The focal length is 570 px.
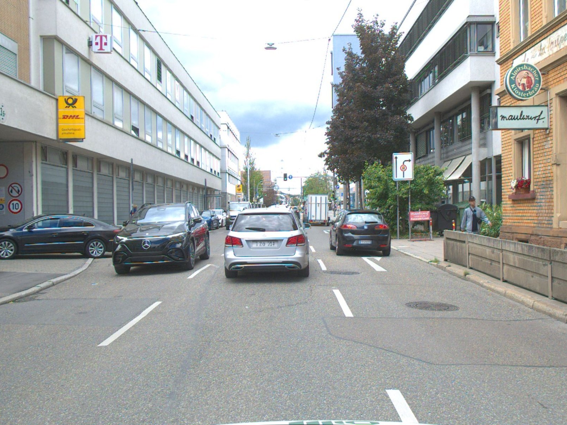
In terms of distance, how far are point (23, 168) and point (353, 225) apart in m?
13.5

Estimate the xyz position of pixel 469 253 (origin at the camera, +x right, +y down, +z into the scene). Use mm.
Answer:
(4378, 912, 13365)

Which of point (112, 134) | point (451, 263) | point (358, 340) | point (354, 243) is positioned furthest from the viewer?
point (112, 134)

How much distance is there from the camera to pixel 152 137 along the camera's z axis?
3944 cm

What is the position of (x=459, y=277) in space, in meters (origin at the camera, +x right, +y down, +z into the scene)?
(3.93, 1.38, 12.68)

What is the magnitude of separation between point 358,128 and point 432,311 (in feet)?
89.2

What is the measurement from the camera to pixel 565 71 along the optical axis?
39.1 ft

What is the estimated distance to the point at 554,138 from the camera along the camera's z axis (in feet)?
41.3

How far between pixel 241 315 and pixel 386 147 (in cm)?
2661

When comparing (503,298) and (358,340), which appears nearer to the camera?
(358,340)

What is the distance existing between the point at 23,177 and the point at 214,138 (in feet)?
171

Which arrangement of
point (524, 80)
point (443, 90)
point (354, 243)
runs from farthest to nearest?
1. point (443, 90)
2. point (354, 243)
3. point (524, 80)

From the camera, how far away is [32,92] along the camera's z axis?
2071cm

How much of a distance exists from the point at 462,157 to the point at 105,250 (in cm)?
2096

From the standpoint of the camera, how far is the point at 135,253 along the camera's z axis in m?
14.4

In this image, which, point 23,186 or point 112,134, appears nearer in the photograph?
point 23,186

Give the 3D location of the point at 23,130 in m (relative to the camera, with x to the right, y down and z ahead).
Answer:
(-8.93, -2.68, 19.99)

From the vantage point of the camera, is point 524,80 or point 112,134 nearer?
point 524,80

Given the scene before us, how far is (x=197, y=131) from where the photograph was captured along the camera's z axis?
188ft

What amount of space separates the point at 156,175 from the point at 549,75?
3457cm

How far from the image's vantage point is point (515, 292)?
32.5 ft

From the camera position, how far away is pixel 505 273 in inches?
435

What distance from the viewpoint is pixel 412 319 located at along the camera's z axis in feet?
25.9
